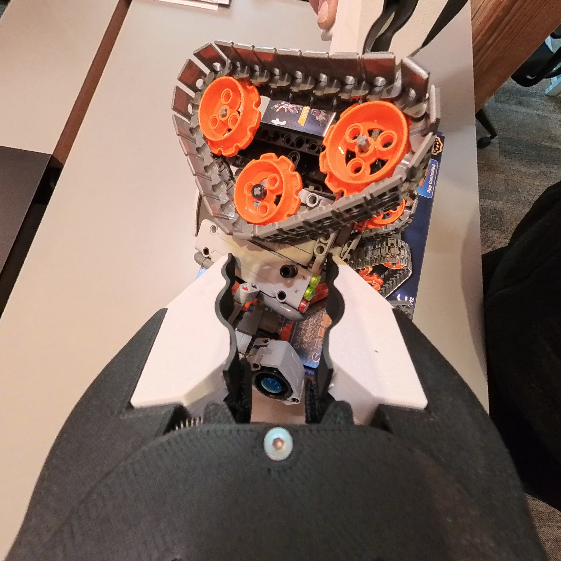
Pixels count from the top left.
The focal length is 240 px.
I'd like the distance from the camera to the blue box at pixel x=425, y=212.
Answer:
0.267 meters.
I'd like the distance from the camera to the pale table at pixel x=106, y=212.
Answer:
0.307 meters.
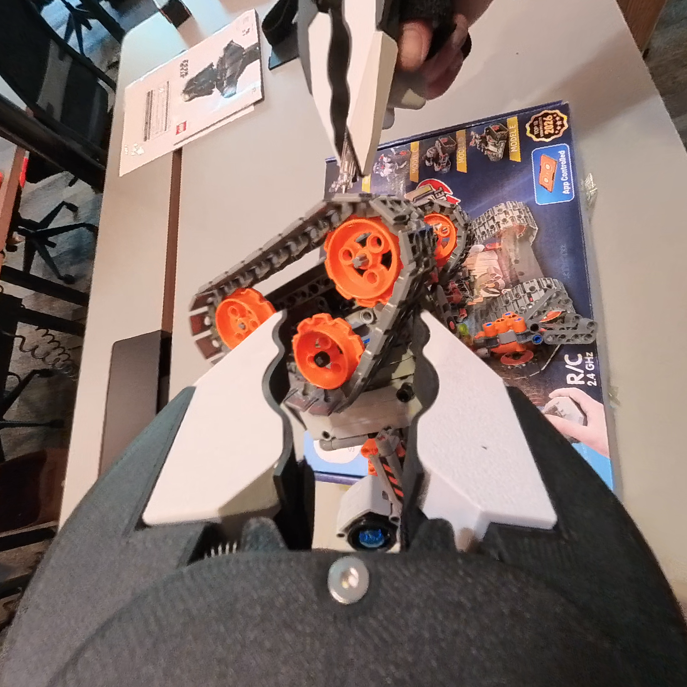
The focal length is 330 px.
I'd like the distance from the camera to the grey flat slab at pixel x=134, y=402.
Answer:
0.457 meters.
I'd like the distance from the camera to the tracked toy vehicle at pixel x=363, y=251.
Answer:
0.133 meters.
